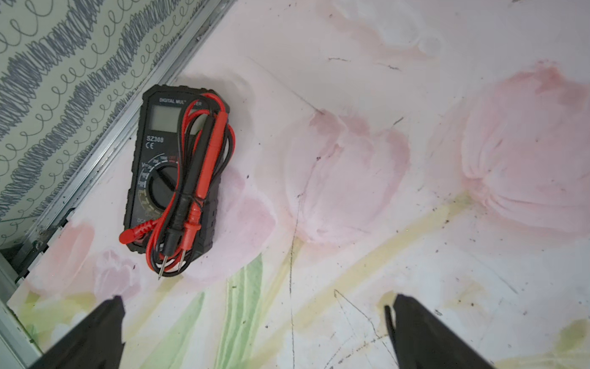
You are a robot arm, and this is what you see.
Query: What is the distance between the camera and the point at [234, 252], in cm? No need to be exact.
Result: 23 centimeters
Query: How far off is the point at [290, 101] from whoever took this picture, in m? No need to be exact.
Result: 0.22 meters
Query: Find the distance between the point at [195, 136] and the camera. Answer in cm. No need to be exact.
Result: 19 centimeters
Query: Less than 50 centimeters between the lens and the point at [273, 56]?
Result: yes
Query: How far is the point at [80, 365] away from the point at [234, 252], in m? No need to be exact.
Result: 0.16 meters
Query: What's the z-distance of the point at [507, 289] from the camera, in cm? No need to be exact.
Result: 22 centimeters
